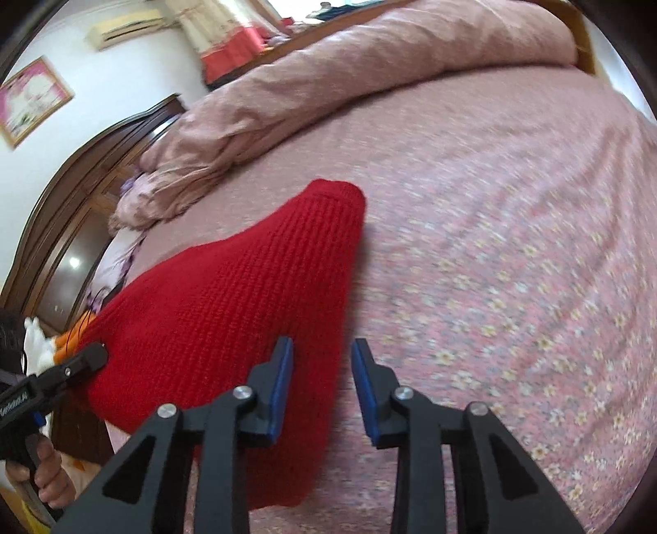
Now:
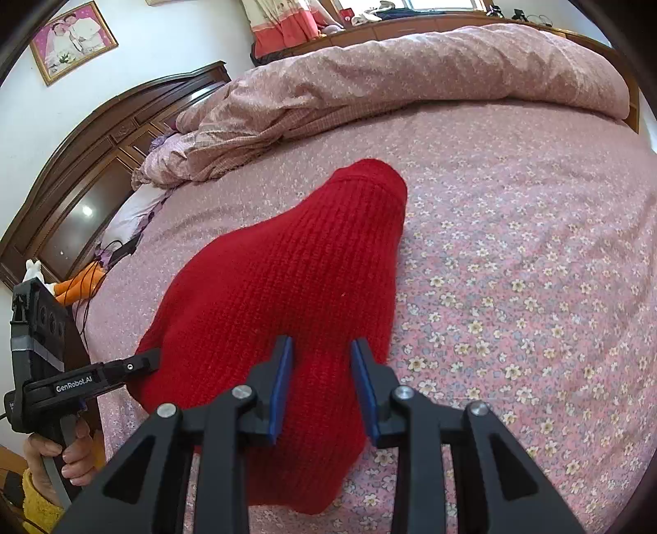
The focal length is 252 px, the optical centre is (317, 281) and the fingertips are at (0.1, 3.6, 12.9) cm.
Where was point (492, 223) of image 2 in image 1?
[417, 206]
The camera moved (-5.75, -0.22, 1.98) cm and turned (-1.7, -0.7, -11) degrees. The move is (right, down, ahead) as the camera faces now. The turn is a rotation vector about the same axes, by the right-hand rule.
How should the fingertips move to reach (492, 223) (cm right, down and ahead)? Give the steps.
Match in image 1: (417, 206)
Lens distortion: too large to triangulate
Estimated depth ≈ 19.1 cm
Right of the camera ≈ 16.4 cm
Down from the camera ≈ -5.4 cm
Offset = (right, down, depth) - fingertips = (16.4, -5.4, 19.1) - (0.1, 3.6, 12.9) = (16.3, -9.0, 6.2) cm
Between the fingers? no
